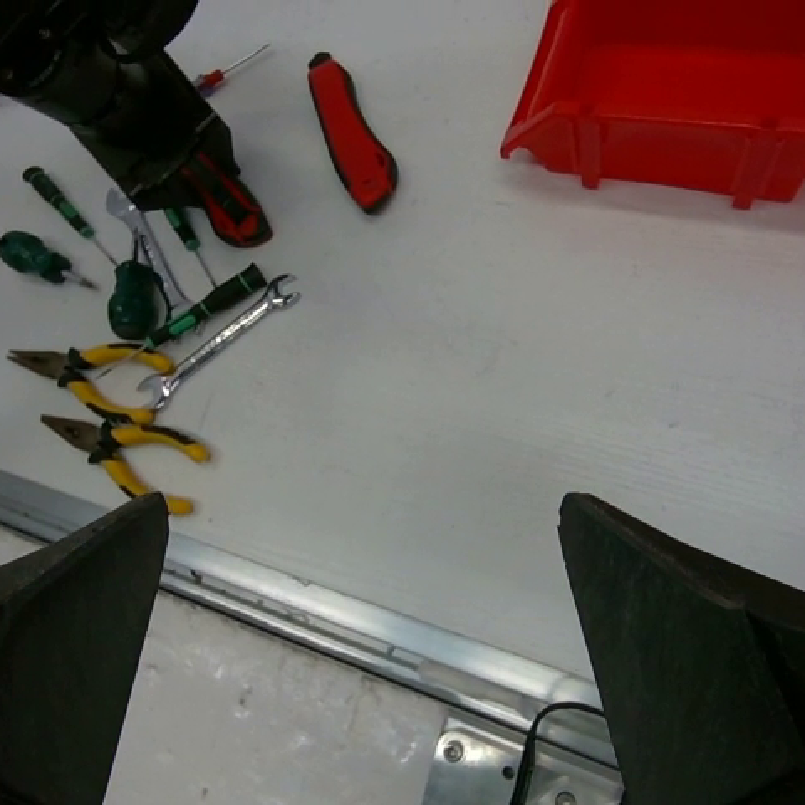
* **the red-and-black utility knife approach depth from the gripper tips:** 0.346 m
* **the green screwdriver handle at (x=250, y=280) horizontal side vs hand:** Left
